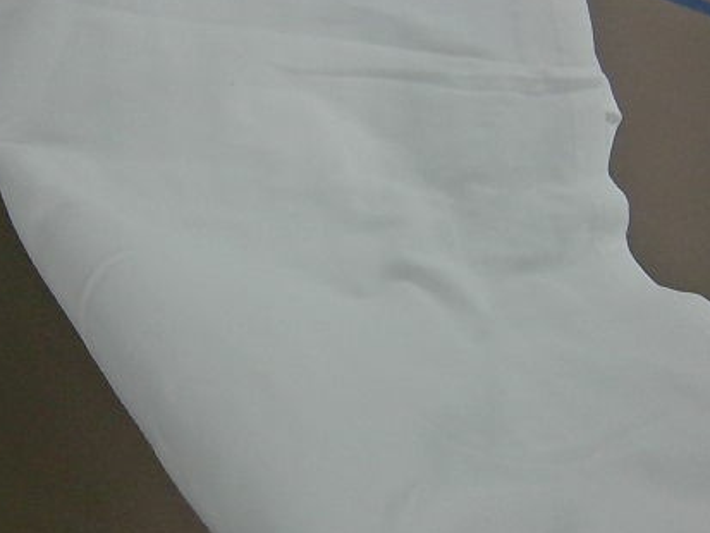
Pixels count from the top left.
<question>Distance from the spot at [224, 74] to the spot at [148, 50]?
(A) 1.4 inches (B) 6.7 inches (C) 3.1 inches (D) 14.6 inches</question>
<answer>A</answer>
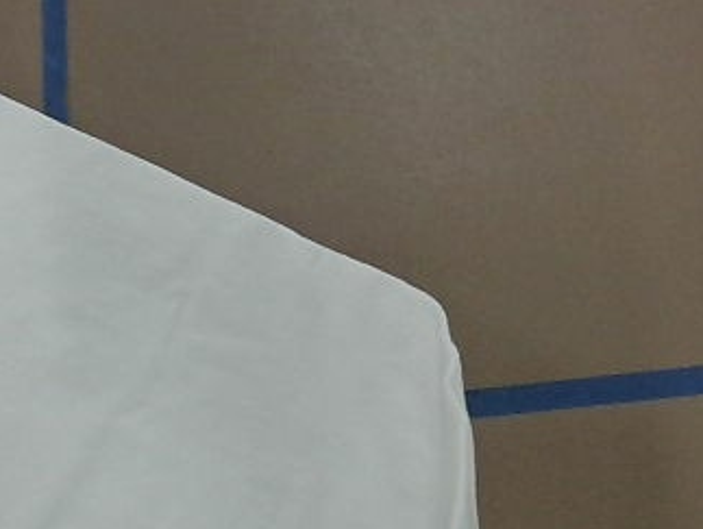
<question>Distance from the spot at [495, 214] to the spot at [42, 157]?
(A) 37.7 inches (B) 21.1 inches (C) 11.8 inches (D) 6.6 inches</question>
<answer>D</answer>
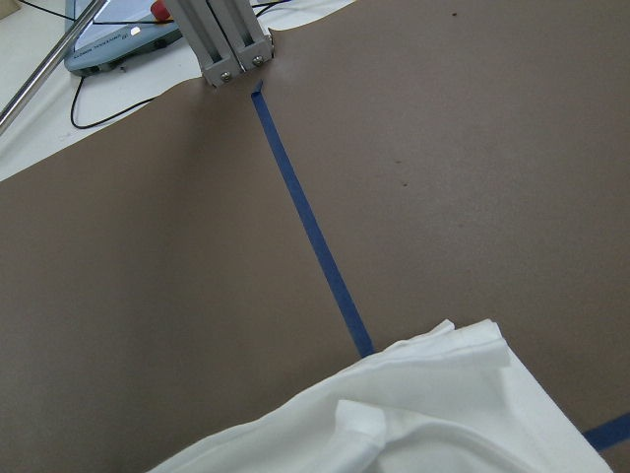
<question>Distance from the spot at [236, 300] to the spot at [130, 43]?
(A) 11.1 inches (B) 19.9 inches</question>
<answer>B</answer>
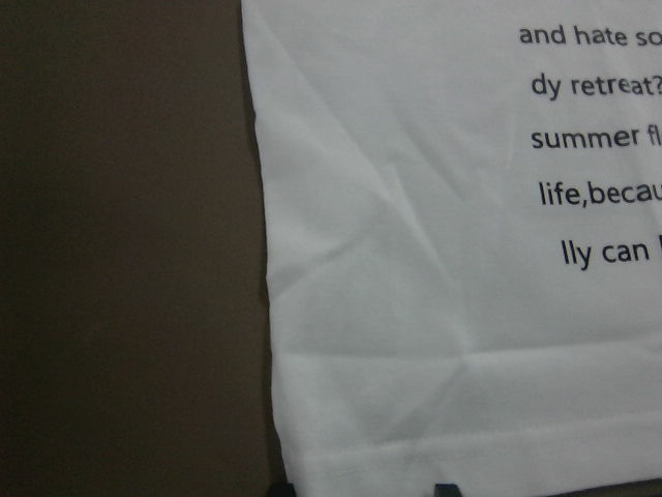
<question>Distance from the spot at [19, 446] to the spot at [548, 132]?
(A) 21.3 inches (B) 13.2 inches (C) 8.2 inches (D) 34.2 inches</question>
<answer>C</answer>
